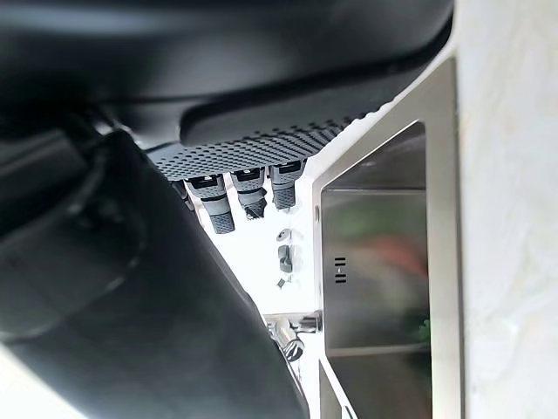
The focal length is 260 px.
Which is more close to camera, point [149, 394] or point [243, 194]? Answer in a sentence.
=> Point [149, 394] and point [243, 194] differ in depth, and the closer of them is point [149, 394].
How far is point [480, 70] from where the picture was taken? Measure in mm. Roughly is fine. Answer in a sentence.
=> The distance between the lens and point [480, 70] is 88 millimetres.
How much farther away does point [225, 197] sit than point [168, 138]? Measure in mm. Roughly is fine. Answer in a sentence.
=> With point [168, 138] set to zero depth, point [225, 197] sits at 106 millimetres.
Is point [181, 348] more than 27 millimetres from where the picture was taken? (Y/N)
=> Y
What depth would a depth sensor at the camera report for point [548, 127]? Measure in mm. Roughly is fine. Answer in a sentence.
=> The range from the camera to point [548, 127] is 67 millimetres.
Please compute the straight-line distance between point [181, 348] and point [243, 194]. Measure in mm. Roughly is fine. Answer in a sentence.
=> Between point [181, 348] and point [243, 194], the distance is 138 millimetres.
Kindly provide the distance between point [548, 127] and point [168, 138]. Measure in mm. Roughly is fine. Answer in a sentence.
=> The distance of point [548, 127] from point [168, 138] is about 101 millimetres.
